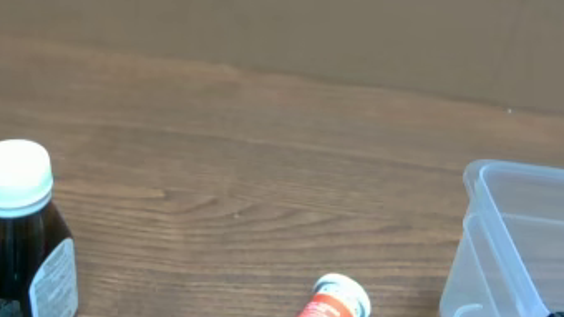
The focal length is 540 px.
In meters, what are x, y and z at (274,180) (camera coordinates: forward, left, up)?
(0.432, 0.006, -0.017)

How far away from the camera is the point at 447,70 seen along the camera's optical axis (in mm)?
606

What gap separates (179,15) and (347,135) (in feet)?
0.761

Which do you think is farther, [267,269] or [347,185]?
[347,185]

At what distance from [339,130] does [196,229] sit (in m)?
0.201

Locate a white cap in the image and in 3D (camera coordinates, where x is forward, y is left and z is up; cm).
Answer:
[14, 178], at (21.4, 10.7, -0.8)

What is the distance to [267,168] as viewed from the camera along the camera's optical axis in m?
0.445

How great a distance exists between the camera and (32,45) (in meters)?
0.590

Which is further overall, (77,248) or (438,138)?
(438,138)

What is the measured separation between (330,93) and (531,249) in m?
0.312

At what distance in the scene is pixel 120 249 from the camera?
1.118 feet

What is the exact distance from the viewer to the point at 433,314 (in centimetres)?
33.1

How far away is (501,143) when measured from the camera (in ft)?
1.777

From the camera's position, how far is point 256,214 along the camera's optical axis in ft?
1.284

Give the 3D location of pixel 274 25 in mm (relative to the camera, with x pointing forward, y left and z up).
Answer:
(587, 8, 145)

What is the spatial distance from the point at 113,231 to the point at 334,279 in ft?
0.494

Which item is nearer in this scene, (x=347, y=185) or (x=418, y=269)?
(x=418, y=269)

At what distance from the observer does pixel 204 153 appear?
0.449m
